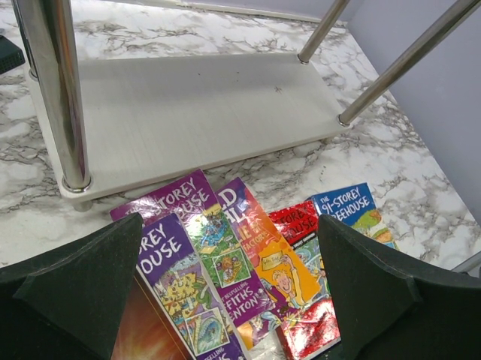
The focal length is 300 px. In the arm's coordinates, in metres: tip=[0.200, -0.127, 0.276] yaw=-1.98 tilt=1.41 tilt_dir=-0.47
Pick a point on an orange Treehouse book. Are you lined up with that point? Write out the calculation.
Orange Treehouse book: pixel (289, 284)
Where the gripper would land, going straight down: (164, 293)
Error right in the image ~ 0.165 m
Error up in the image ~ 0.024 m
Image right, in the arm's axes = (cos(yaw), sin(yaw)) = (cos(-1.98), sin(-1.98)) = (-0.398, -0.917)
Image up, in the arm's axes = (-sin(yaw), cos(yaw)) = (0.917, -0.398)
Move = error right * image right + error up * image up = 0.165 * (-0.398, -0.917) + 0.024 * (0.917, -0.398) = (-0.044, -0.161) m
Target = tip + move = (0.200, -0.127) + (-0.044, -0.161) = (0.156, -0.288) m
Length of the move = sqrt((-0.044)**2 + (-0.161)**2) = 0.167 m
Lined up (within 0.02 m)? 0.167 >= 0.02, so no
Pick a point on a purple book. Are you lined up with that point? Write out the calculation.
Purple book: pixel (170, 268)
Where the gripper would land, going straight down: (164, 293)
Error right in the image ~ 0.002 m
Error up in the image ~ 0.026 m
Image right, in the arm's axes = (cos(yaw), sin(yaw)) = (cos(-1.98), sin(-1.98)) = (-0.398, -0.917)
Image up, in the arm's axes = (-sin(yaw), cos(yaw)) = (0.917, -0.398)
Move = error right * image right + error up * image up = 0.002 * (-0.398, -0.917) + 0.026 * (0.917, -0.398) = (0.023, -0.012) m
Target = tip + move = (0.200, -0.127) + (0.023, -0.012) = (0.223, -0.139) m
Length of the move = sqrt(0.023**2 + (-0.012)**2) = 0.026 m
Lined up (within 0.02 m)? 0.026 >= 0.02, so no
